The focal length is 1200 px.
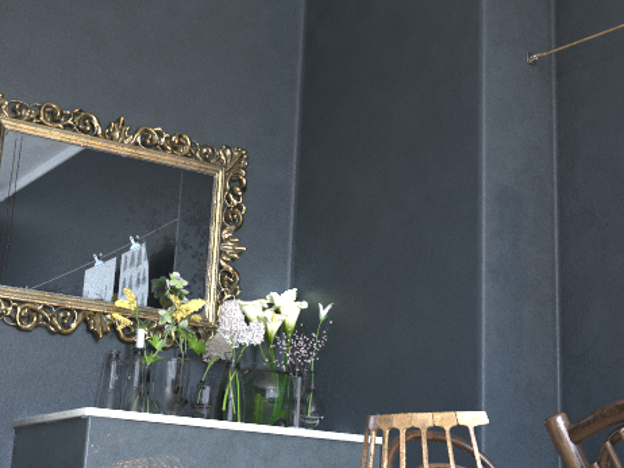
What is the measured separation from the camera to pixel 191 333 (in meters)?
4.22

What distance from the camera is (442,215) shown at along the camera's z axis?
375 centimetres

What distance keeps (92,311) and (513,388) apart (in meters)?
1.41

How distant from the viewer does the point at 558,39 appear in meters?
3.88

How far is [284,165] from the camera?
4.57 metres

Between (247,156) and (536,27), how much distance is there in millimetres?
1193

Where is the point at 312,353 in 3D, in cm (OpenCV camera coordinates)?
(0, 42, 427)

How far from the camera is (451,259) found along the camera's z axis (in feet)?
12.1

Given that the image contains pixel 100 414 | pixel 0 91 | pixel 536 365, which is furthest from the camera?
pixel 0 91

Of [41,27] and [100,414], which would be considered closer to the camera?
[100,414]

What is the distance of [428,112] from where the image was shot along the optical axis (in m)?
3.91

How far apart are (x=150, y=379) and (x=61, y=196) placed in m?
0.69

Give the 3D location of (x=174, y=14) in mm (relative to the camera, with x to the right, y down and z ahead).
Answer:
(-511, -818, 4427)

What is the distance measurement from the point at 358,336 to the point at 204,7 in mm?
1402

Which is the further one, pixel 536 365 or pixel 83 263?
pixel 83 263

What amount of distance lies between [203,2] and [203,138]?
54 cm

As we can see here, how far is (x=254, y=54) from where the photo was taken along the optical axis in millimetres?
4584

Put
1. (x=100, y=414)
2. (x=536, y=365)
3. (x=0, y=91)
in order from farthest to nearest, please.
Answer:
(x=0, y=91) → (x=536, y=365) → (x=100, y=414)

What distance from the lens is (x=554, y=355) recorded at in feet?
11.9

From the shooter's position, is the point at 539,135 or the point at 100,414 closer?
the point at 100,414

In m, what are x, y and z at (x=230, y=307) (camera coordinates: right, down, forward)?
(-0.26, 0.23, 3.85)

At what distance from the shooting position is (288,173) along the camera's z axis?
4567mm

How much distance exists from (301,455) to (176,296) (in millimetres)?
780
